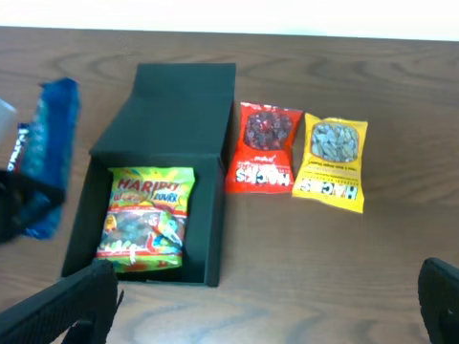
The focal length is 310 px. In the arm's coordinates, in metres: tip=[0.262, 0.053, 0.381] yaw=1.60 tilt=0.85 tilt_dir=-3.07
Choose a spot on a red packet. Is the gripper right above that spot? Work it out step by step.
Red packet: at (260, 173)
Going straight down, the gripper lands at: (275, 304)
Offset right in the image ≈ -0.022 m
Offset up in the image ≈ 0.197 m
Image right, in the arm's axes = (cos(yaw), sin(yaw)) = (cos(1.60), sin(1.60)) = (-0.029, 1.000)
Image up, in the arm's axes = (-sin(yaw), cos(yaw)) = (-1.000, -0.029)
Move = offset right × image right + offset up × image up = -0.022 × (-0.029, 1.000) + 0.197 × (-1.000, -0.029) = (-0.196, -0.028) m
Target = tip + move = (0.262, 0.053) + (-0.196, -0.028) = (0.066, 0.025) m
Length of the move = √((-0.196)² + (-0.028)²) = 0.198 m
Lined up (within 0.02 m)? 0.198 ≥ 0.02, so no
